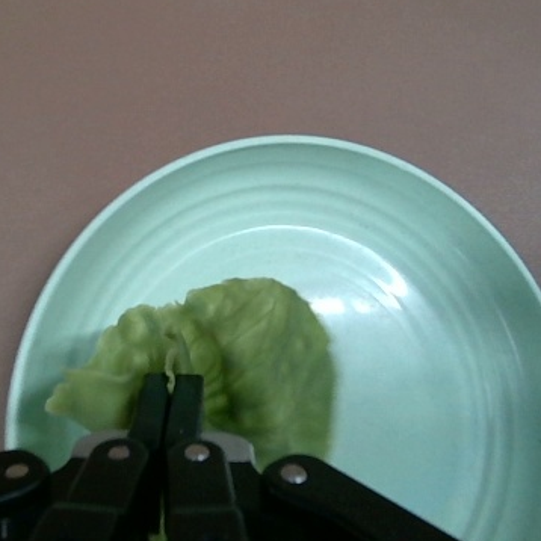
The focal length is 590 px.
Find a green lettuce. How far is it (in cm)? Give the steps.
Pixel: (245, 334)
Edges: (100, 337), (332, 387)
Span in the image = √((332 - 100)² + (387 - 337)²) = 237 px
True span ≈ 7.3 cm
Depth = focal length · true span / span in the image = 590 · 7.3 / 237 = 18.2 cm
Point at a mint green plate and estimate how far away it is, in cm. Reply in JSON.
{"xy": [457, 422], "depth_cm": 22.1}
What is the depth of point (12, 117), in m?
0.235
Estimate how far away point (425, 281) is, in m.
0.231
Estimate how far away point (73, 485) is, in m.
0.103
